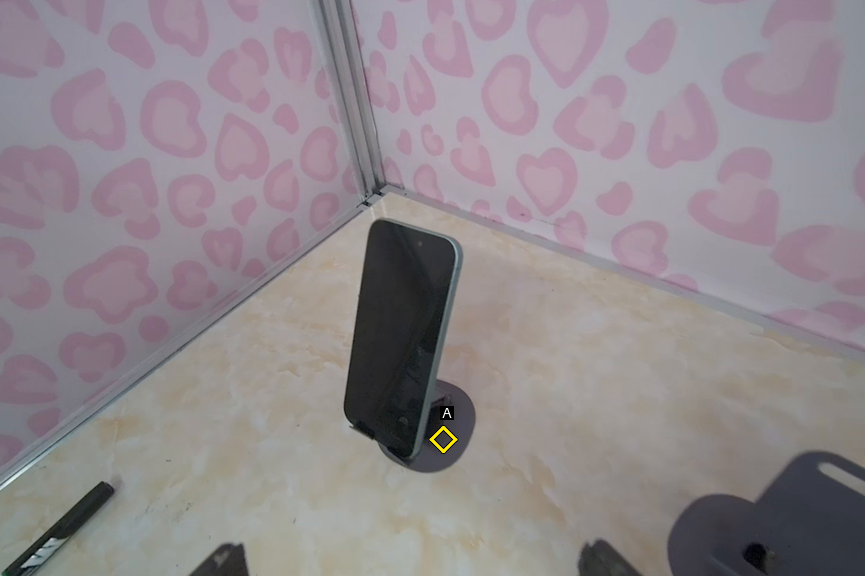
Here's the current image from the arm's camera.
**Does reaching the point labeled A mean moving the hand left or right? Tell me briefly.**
Right, no doubt.

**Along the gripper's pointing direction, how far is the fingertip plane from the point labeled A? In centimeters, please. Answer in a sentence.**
That'd be 20 cm.

